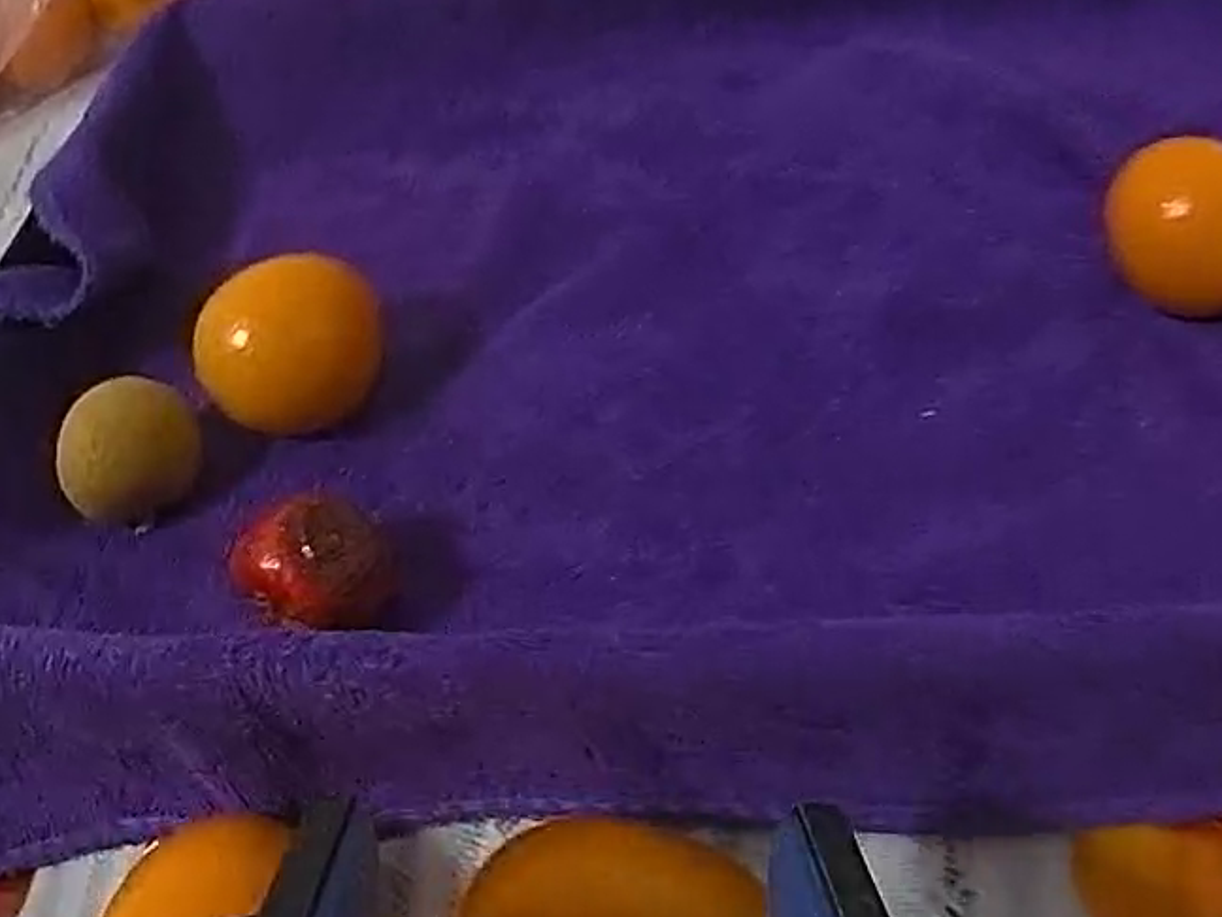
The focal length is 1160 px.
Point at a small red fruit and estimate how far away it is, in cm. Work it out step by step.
Pixel: (315, 559)
Endpoints: (251, 522), (385, 602)
Apparent span = √((385 − 251)² + (602 − 522)²) = 156 px
True span ≈ 2.4 cm
Depth = focal length × true span / apparent span = 1160 × 2.4 / 156 = 17.8 cm
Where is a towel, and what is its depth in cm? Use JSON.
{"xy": [776, 450], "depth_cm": 18.8}
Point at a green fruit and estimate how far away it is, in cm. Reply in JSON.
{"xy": [127, 440], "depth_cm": 19.5}
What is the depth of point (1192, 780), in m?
0.13
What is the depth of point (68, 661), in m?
0.15
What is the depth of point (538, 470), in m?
0.20
